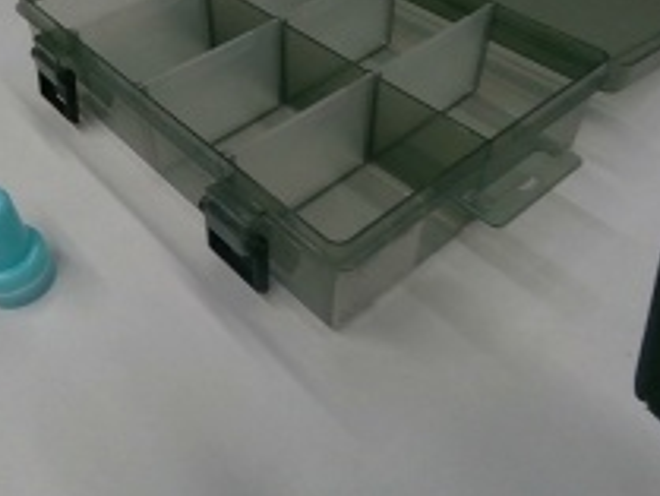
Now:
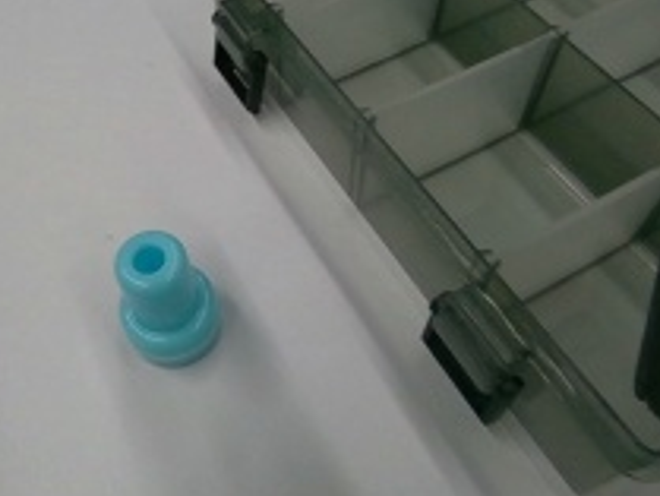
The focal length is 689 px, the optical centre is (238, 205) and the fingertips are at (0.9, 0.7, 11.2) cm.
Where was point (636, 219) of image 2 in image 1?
[357, 141]
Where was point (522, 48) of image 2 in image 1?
[254, 32]
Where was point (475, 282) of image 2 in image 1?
[224, 179]
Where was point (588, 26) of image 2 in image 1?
[303, 15]
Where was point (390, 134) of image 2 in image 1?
[161, 98]
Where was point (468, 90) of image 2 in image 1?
[220, 66]
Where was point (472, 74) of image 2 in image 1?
[217, 52]
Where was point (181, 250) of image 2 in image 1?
[6, 197]
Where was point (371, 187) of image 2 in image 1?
[163, 151]
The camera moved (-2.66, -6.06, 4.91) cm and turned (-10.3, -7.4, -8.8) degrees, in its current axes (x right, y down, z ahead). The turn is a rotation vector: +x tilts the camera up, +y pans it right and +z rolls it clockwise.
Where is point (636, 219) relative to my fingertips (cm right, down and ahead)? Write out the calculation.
Match in image 1: (357, 141)
Lens distortion: small
Without the rotation = (357, 141) rotated by (10.3, 7.4, 8.8) degrees = (476, 36)
Shift in y = 36 - 219 = -183 px
Pixels from centre = 36 - 205 = -169 px
Depth = (focal length · move down - pixels from centre · move ahead) / shift = (689 · (-6.06) - (-169) · 4.91) / (-183) = (-4175.34 - (-829.79)) / (-183) = -3345.55 / (-183) = 18.3 cm
Right of the camera = (x - centre x) · depth / focal length = (636 - 238) · 18.3 / 689 = 10.6 cm
Down from the camera = (y - centre y) · depth / focal length = (219 - 205) · 18.3 / 689 = 0.4 cm
From the fingertips = (right, down, depth) - fingertips = (10.6, 0.4, 18.3) - (0.9, 0.7, 11.2) = (9.7, -0.3, 7.1) cm
Would closing now pinch that exact spot? no
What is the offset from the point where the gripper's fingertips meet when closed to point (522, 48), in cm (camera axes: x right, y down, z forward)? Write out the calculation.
Match in image 1: (254, 32)
Lens distortion: small
Without the rotation = (254, 32) rotated by (10.3, 7.4, 8.8) degrees = (386, -99)
Shift in y = -99 - 48 = -147 px
Pixels from centre = -99 - 205 = -304 px
Depth = (focal length · move down - pixels from centre · move ahead) / shift = (689 · (-6.06) - (-304) · 4.91) / (-147) = (-4175.34 - (-1492.64)) / (-147) = -2682.7 / (-147) = 18.2 cm
Right of the camera = (x - centre x) · depth / focal length = (522 - 238) · 18.2 / 689 = 7.5 cm
Down from the camera = (y - centre y) · depth / focal length = (48 - 205) · 18.2 / 689 = -4.1 cm
From the fingertips = (right, down, depth) - fingertips = (7.5, -4.1, 18.2) - (0.9, 0.7, 11.2) = (6.6, -4.8, 7.0) cm
Would closing now pinch that exact spot? no
